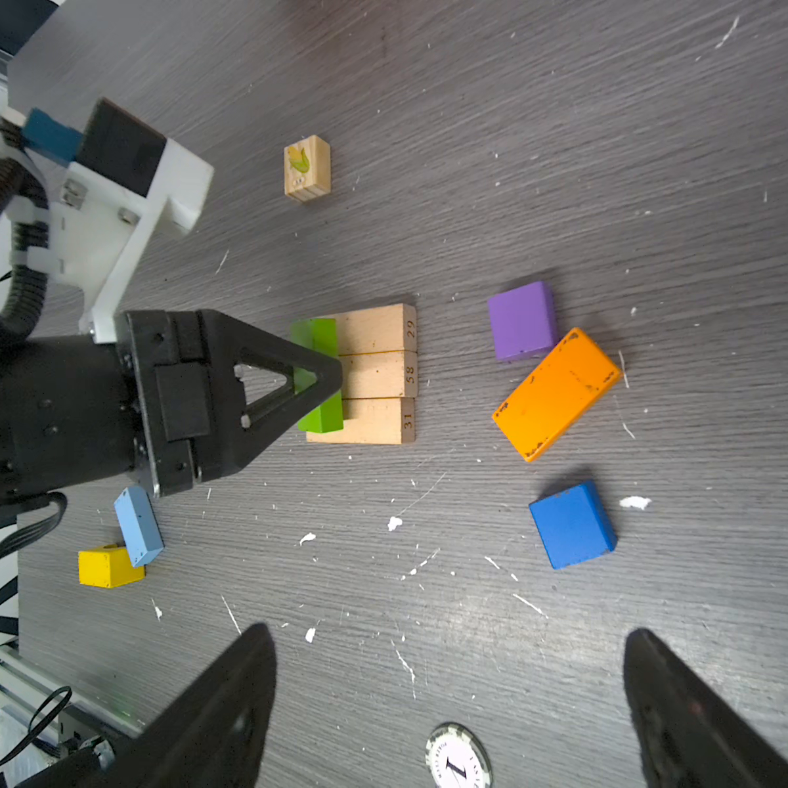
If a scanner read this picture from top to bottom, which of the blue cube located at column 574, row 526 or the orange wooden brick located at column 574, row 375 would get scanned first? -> The orange wooden brick
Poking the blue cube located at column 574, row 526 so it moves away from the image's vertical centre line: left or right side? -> Left
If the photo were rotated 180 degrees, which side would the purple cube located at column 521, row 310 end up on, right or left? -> Left
